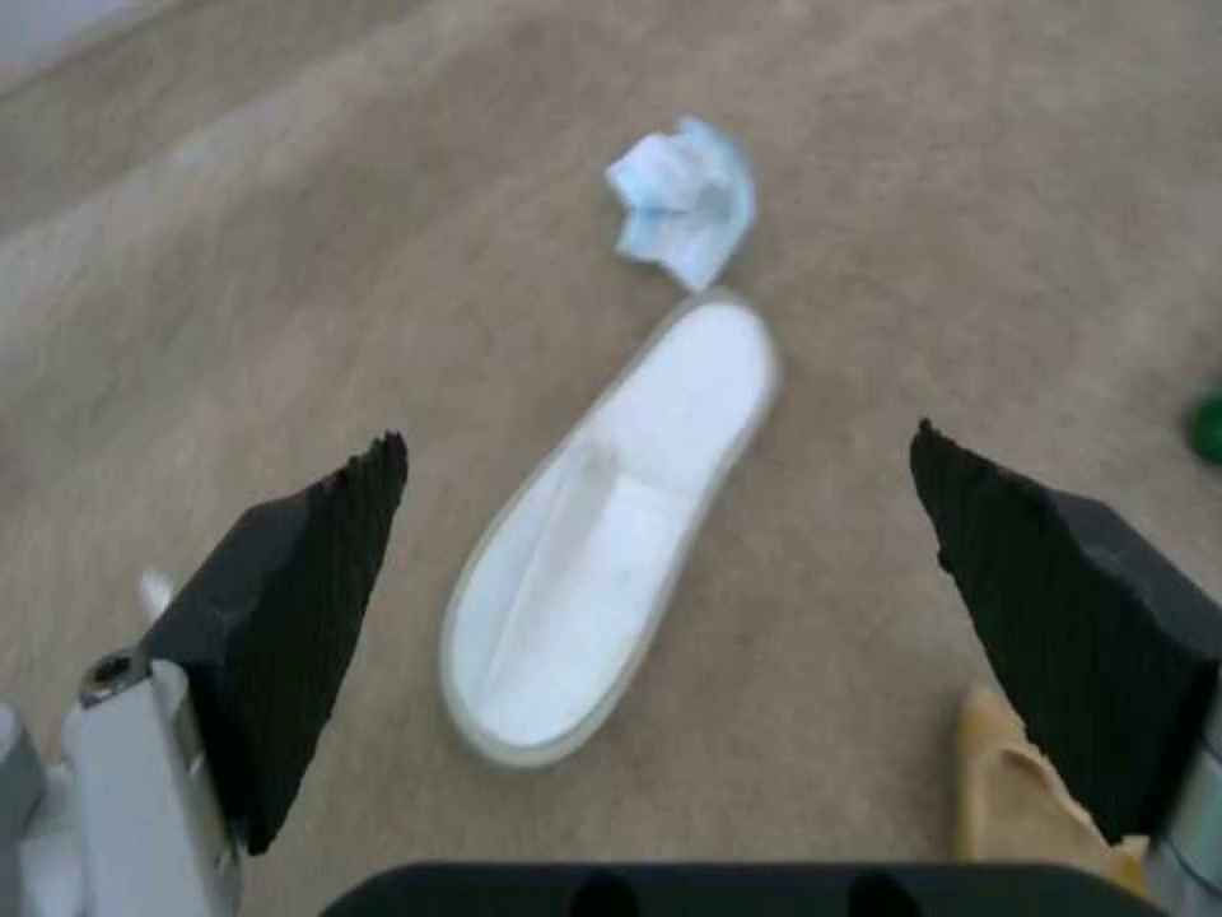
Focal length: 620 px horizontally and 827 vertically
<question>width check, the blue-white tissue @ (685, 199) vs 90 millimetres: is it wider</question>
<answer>yes</answer>
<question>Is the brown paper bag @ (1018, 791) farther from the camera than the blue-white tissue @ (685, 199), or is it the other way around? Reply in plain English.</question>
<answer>Of the two, the brown paper bag @ (1018, 791) and the blue-white tissue @ (685, 199), the farther is the blue-white tissue.</answer>
